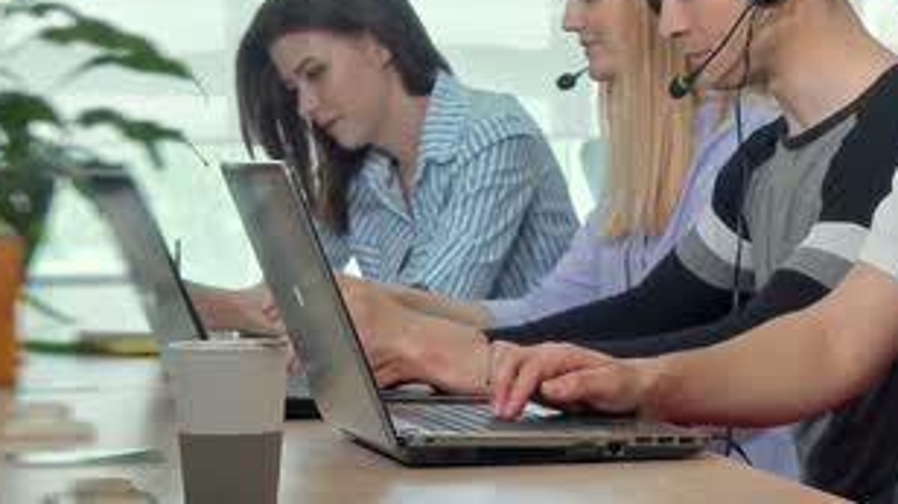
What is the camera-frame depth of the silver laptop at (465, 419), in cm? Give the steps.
Edges: (224, 163), (683, 459)
Actual size across the line of sight ≈ 38.9 cm
Size in pixels = √((683 − 224)² + (459 − 163)²) = 546 px
Focal length ≈ 2420 px
Depth = focal length × actual size ÷ size in pixels = 2420 × 38.9 ÷ 546 = 172.4 cm
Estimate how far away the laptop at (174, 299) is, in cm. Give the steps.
Edges: (80, 167), (295, 418)
Actual size across the line of sight ≈ 29.9 cm
Size in pixels = √((295 − 80)² + (418 − 167)²) = 330 px
Depth = focal length × actual size ÷ size in pixels = 2420 × 29.9 ÷ 330 = 219.3 cm
